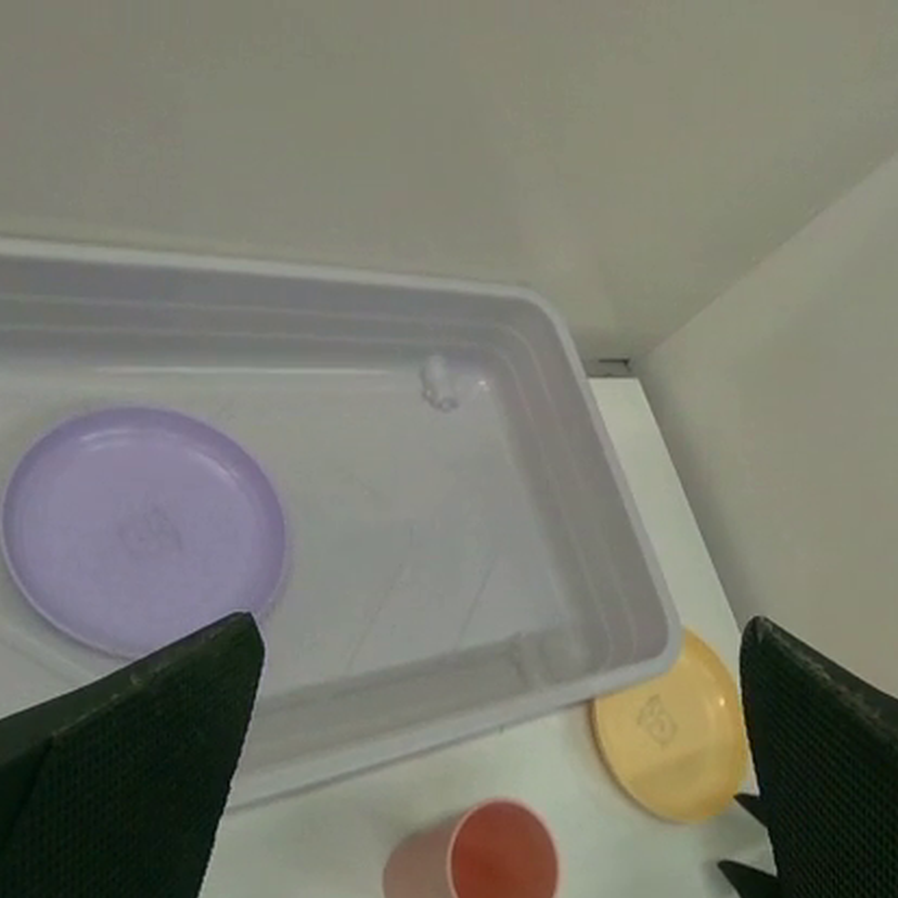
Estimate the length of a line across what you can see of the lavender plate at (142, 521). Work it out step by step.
True size ~ 20.0 cm
Edges: (9, 570), (270, 481)
Size in the image = sqrt((270 - 9)**2 + (570 - 481)**2) = 276 px
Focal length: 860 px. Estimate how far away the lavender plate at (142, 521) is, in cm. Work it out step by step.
Distance = focal length * true size / size in the image = 860 * 20.0 / 276 = 62.3 cm
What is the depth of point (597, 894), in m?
0.736
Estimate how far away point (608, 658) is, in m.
0.794
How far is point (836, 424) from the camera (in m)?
0.887
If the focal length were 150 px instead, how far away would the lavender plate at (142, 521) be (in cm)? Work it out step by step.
Distance = focal length * true size / size in the image = 150 * 20.0 / 276 = 10.9 cm
